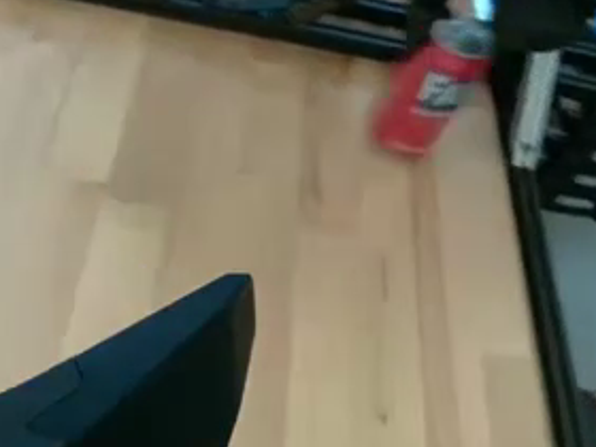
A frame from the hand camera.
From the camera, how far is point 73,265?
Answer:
The depth is 489 mm.
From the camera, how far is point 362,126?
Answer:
The depth is 611 mm.
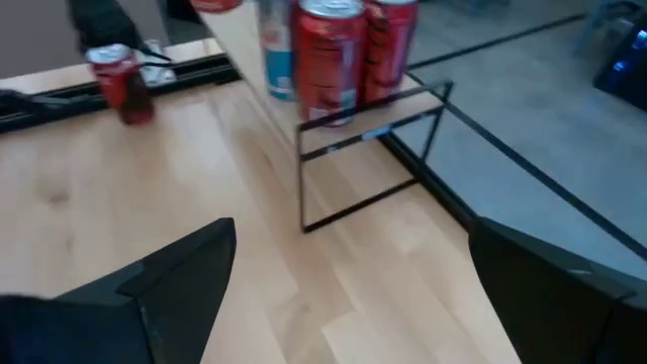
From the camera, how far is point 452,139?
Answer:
The depth is 1918 mm.
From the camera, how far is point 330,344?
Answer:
The depth is 359 mm.
